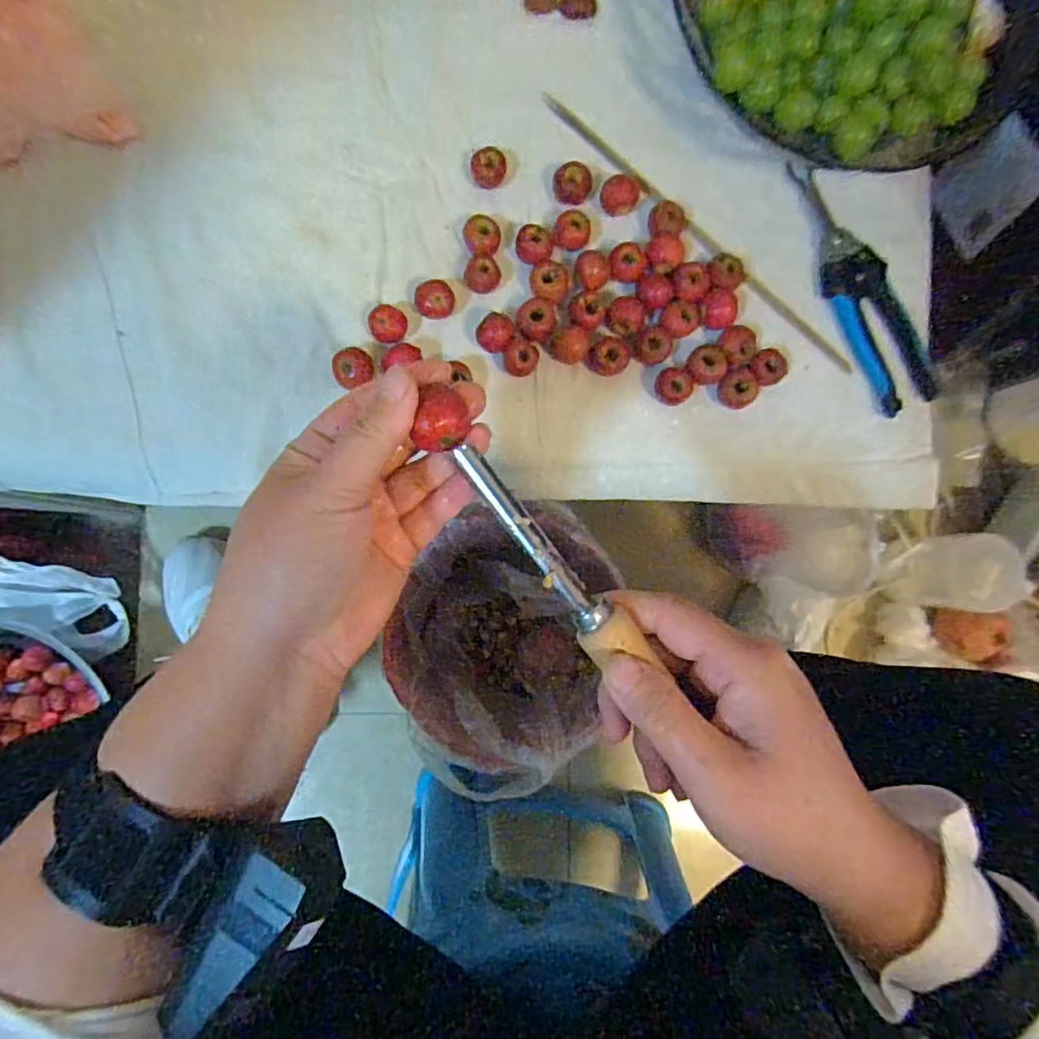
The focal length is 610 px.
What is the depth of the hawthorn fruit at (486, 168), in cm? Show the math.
Edges: (488, 146), (488, 190)
Real size across the line of sight ≈ 3.1 cm
Apparent size = 190 − 146 = 44 px
Distance = focal length × real size / apparent size = 610 × 3.1 / 44 = 43.0 cm
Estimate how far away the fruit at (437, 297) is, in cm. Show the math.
Edges: (413, 299), (455, 299)
Real size across the line of sight ≈ 2.9 cm
Apparent size = 455 − 413 = 42 px
Distance = focal length × real size / apparent size = 610 × 2.9 / 42 = 42.1 cm
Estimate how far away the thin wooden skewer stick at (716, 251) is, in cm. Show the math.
Edges: (545, 94), (853, 372)
Real size across the line of sight ≈ 29.7 cm
Apparent size = √((853 − 545)² + (372 − 94)²) = 415 px
Distance = focal length × real size / apparent size = 610 × 29.7 / 415 = 43.7 cm
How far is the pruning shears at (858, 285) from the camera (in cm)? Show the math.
Edges: (787, 160), (900, 411)
Real size across the line of sight ≈ 19.8 cm
Apparent size = √((900 − 787)² + (411 − 160)²) = 275 px
Distance = focal length × real size / apparent size = 610 × 19.8 / 275 = 43.9 cm
